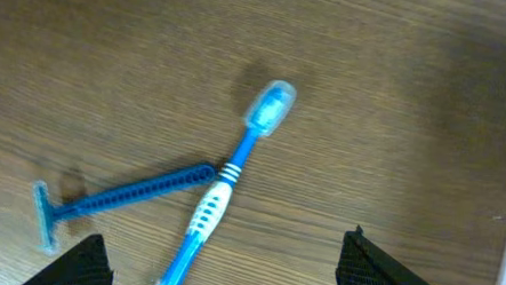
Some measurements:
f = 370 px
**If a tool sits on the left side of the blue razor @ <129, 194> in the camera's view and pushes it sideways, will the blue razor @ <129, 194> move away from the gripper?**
no

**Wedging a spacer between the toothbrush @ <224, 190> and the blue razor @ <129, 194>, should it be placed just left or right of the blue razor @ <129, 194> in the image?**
right

